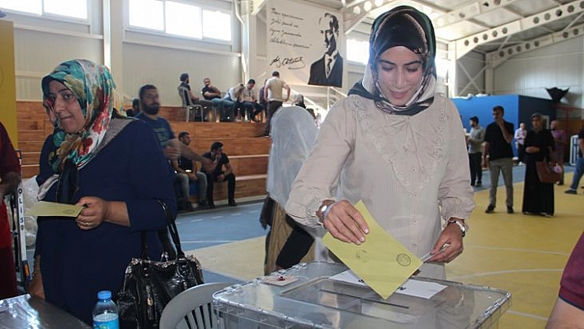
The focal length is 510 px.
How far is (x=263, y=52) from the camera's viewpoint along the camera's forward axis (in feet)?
51.4

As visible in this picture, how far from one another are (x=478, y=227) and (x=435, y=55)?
591 centimetres

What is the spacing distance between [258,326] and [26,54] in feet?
39.6

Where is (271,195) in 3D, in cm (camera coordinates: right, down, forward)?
(-12, 19, 304)

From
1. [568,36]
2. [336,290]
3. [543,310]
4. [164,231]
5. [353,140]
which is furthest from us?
[568,36]

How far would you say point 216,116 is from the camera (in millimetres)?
13602

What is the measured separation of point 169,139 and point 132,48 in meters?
8.72

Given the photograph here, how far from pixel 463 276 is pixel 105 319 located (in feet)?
12.6

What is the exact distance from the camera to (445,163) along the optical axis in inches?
61.7

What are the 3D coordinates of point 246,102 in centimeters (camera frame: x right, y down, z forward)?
(-126, -170, 1397)

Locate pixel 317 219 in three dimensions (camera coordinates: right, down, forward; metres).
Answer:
(0.07, 0.15, 1.34)

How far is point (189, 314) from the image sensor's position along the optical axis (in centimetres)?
164

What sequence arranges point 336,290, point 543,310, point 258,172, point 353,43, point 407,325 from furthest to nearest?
point 353,43 > point 258,172 > point 543,310 > point 336,290 > point 407,325

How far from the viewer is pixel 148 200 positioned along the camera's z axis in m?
1.79

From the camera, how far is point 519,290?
4.18m

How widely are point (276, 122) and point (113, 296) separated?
63.2 inches

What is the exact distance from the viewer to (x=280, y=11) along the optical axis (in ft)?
50.9

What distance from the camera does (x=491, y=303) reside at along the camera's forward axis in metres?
1.15

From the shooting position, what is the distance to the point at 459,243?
1448 mm

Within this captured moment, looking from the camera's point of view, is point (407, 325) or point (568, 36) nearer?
point (407, 325)

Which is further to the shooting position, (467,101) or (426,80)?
(467,101)

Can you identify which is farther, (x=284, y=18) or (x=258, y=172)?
(x=284, y=18)

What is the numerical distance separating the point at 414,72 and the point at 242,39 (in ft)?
46.7
